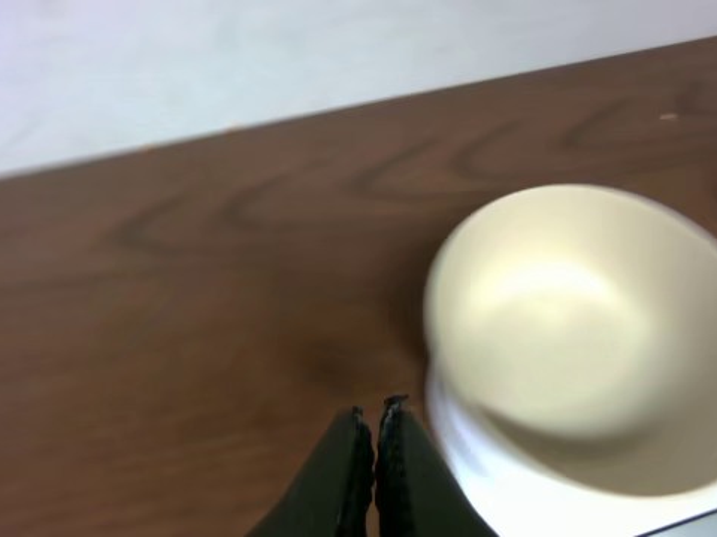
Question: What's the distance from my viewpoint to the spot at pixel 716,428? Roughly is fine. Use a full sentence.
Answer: From the viewpoint of this photo, the spot at pixel 716,428 is 22cm away.

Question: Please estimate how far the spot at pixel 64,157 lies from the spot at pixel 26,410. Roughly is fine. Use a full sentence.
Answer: Taking depth into account, the spot at pixel 64,157 and the spot at pixel 26,410 are 23cm apart.

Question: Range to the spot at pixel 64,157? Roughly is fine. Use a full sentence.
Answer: From the lens, the spot at pixel 64,157 is about 44cm away.

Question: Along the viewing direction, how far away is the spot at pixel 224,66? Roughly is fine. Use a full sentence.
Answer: Measured from the camera, the spot at pixel 224,66 is 40cm away.

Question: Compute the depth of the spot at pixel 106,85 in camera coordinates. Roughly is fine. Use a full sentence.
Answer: The spot at pixel 106,85 is at a depth of 39cm.

